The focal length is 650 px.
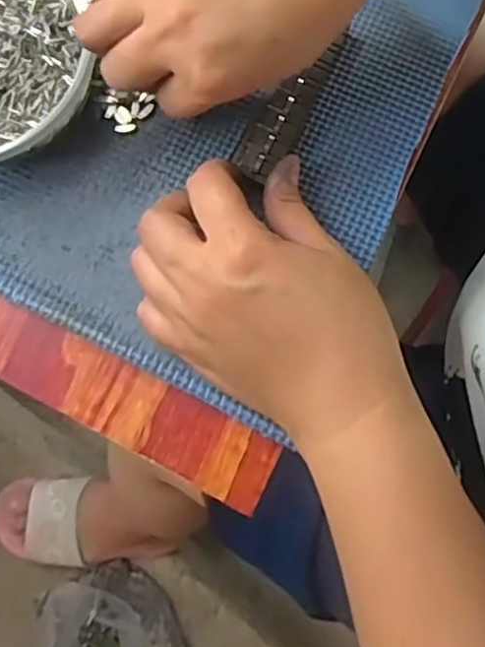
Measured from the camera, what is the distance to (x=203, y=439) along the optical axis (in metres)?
0.33

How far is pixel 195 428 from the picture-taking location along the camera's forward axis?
32.6 cm

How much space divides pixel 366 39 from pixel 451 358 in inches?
7.77

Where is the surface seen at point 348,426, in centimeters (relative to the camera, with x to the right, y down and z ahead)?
(4.2, 3.6, 26.4)

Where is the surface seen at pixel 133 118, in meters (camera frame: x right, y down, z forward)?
(-0.057, -0.108, 0.331)

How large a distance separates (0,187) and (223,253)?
147 mm

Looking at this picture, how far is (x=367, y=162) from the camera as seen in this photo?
0.32 meters

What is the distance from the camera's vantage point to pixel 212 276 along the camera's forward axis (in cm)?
26.2

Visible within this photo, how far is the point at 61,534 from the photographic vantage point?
0.95m

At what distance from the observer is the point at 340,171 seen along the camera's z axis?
0.32 meters

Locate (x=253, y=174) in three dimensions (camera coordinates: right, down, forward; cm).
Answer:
(0.5, -7.5, 31.2)

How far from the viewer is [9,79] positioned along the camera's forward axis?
1.048 ft

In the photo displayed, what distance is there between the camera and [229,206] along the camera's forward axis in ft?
0.87

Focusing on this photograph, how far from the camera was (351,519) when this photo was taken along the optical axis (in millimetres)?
271

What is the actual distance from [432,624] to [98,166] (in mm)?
246
